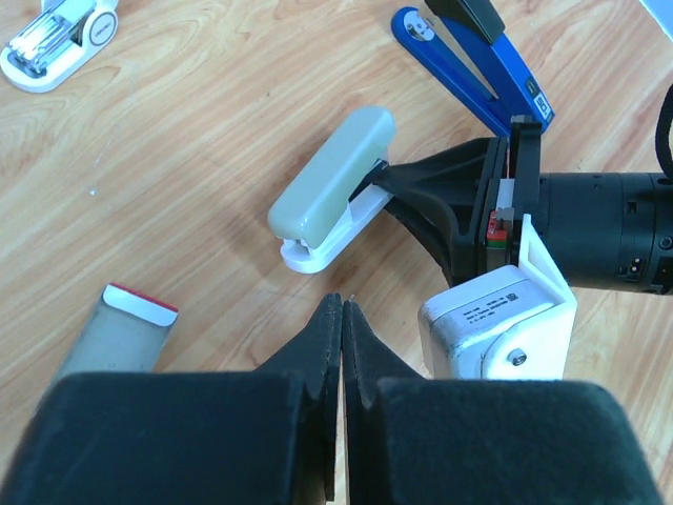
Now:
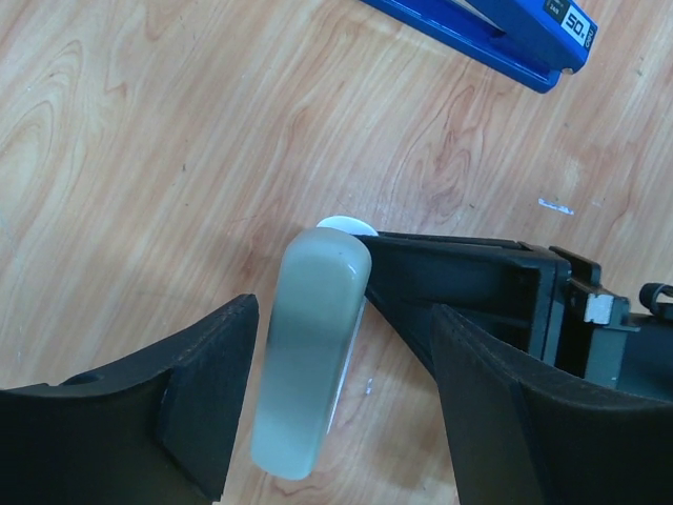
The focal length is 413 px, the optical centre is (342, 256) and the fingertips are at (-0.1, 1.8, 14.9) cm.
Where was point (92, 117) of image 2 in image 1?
[220, 41]
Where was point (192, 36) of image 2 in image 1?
[301, 27]
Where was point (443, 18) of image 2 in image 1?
[460, 79]
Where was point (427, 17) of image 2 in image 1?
[450, 76]
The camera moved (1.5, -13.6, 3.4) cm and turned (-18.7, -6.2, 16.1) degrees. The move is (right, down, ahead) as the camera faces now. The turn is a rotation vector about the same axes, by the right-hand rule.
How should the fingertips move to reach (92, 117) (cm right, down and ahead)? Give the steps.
Same point in image 1: (220, 41)
Lens distortion: small
Without the rotation = (220, 41) rotated by (18.7, 6.2, -16.1) degrees = (156, -107)
Shift in y = -107 - 117 = -224 px
Pixels from centre = -107 - 256 = -363 px
Depth = (focal length * move down - pixels from centre * move ahead) / shift = (413 * (-13.6) - (-363) * 3.4) / (-224) = (-5616.8 - (-1234.2)) / (-224) = -4382.6 / (-224) = 19.6 cm
Right of the camera: about -12.1 cm
Down from the camera: about -6.7 cm
Offset = (right, down, depth) - fingertips = (-12.1, -6.7, 19.6) - (-0.1, 1.8, 14.9) = (-12.0, -8.5, 4.7) cm
Between the fingers? no
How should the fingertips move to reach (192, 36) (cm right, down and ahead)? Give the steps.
Same point in image 1: (301, 27)
Lens distortion: small
Without the rotation = (301, 27) rotated by (18.7, 6.2, -16.1) degrees = (240, -167)
Shift in y = -167 - 36 = -203 px
Pixels from centre = -167 - 256 = -423 px
Depth = (focal length * move down - pixels from centre * move ahead) / shift = (413 * (-13.6) - (-423) * 3.4) / (-203) = (-5616.8 - (-1438.2)) / (-203) = -4178.6 / (-203) = 20.6 cm
Right of the camera: about -7.6 cm
Down from the camera: about -11.1 cm
Offset = (right, down, depth) - fingertips = (-7.6, -11.1, 20.6) - (-0.1, 1.8, 14.9) = (-7.5, -12.9, 5.7) cm
Between the fingers? no
